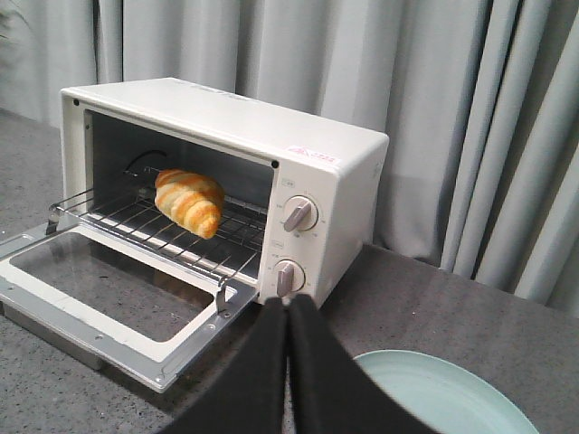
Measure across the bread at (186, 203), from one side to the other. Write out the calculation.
True size: about 6.9 cm
Edge pixels: (180, 225), (195, 174)
Apparent size = sqrt((195 - 180)^2 + (225 - 174)^2) = 53 px
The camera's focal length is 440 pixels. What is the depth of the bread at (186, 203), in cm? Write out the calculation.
Depth = focal length * true size / apparent size = 440 * 6.9 / 53 = 57.3 cm
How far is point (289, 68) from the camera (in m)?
0.741
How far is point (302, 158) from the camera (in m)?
0.447
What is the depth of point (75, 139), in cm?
56.0
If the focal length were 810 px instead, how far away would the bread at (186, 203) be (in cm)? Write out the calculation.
Depth = focal length * true size / apparent size = 810 * 6.9 / 53 = 105.5 cm
